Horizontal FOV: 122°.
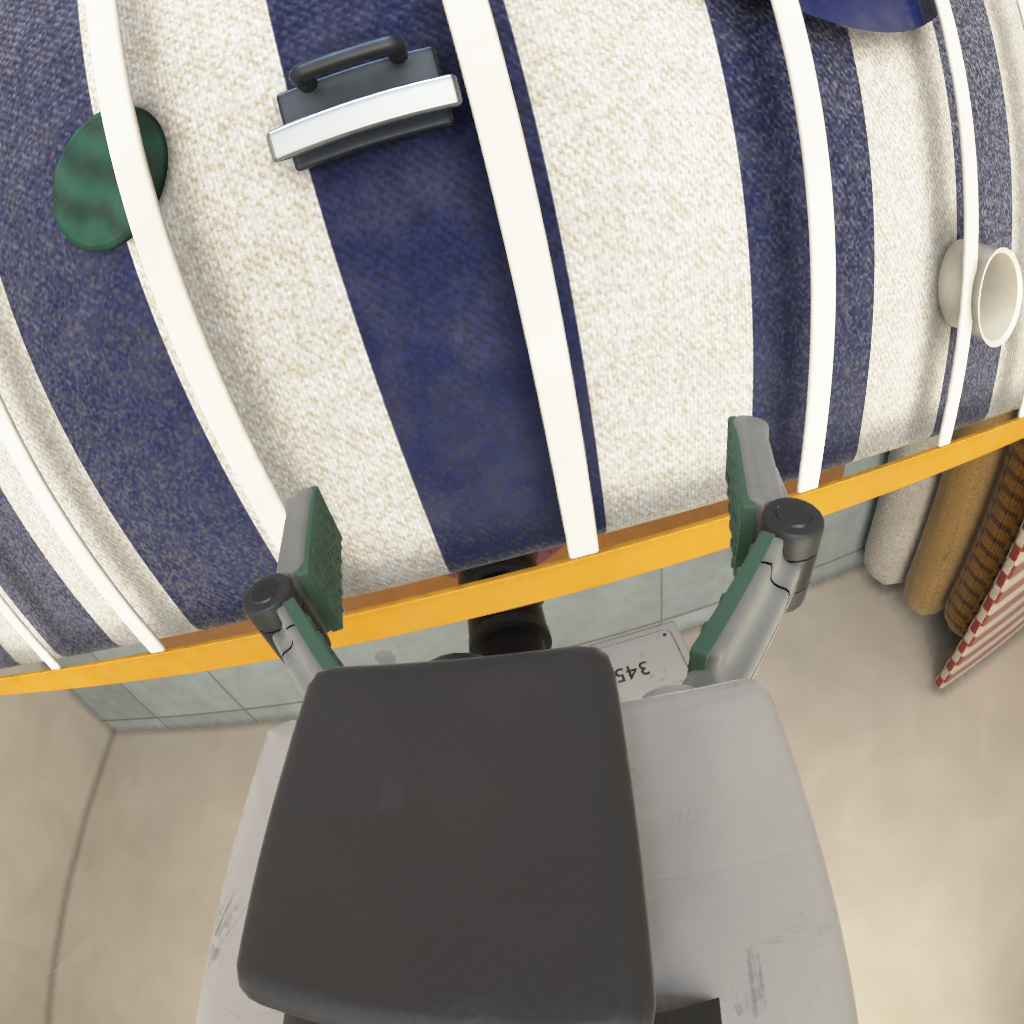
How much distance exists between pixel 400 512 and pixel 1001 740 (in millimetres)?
2086

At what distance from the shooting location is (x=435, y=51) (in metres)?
0.189

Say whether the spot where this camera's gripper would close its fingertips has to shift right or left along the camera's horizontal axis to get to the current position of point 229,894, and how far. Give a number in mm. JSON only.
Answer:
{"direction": "left", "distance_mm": 40}

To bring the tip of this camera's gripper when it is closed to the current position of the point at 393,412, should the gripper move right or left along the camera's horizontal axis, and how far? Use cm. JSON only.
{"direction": "left", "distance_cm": 8.8}

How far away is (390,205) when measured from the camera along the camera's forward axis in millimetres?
251

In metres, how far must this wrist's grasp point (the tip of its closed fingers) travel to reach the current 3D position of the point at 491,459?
0.208

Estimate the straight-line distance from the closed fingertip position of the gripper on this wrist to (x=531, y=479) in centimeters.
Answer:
22.1

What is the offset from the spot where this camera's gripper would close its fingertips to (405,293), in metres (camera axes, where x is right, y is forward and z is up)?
(-0.072, 0.128, 0.131)

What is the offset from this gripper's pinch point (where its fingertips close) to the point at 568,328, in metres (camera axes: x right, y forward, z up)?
(0.036, 0.156, 0.116)

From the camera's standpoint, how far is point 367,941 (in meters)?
0.023

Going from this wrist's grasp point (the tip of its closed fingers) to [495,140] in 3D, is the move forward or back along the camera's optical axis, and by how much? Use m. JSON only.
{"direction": "forward", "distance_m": 0.043}

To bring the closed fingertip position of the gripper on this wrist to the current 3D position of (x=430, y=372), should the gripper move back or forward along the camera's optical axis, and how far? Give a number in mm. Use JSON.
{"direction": "forward", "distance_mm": 161}

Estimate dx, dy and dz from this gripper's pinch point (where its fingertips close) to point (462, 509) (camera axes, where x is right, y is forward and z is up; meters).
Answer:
(-0.043, 0.227, -0.009)

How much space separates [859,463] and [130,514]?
199.1 cm

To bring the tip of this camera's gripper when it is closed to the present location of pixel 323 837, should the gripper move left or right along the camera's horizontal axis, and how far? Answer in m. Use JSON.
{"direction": "left", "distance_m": 0.018}

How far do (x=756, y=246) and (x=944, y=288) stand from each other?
24.4 centimetres

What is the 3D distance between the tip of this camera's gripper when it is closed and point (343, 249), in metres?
0.218

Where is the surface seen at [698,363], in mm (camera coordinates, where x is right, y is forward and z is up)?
(144, 339, 114)

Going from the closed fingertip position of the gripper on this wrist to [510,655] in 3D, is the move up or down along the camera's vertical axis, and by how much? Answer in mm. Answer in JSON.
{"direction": "down", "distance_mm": 24}

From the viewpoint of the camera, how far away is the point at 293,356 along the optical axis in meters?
0.296
